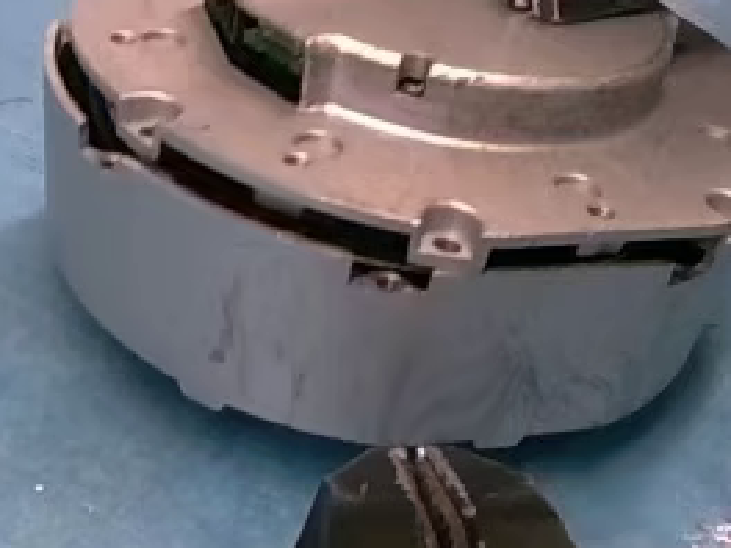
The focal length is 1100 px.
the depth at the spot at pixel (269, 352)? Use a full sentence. The camera's distance to the spot at pixel (269, 352) comes out to 12.1 centimeters.
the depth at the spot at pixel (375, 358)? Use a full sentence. The camera's distance to the spot at pixel (375, 358) comes out to 11.8 centimeters.
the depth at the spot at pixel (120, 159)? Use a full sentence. The camera's distance to the spot at pixel (120, 159) comes out to 12.3 centimeters.
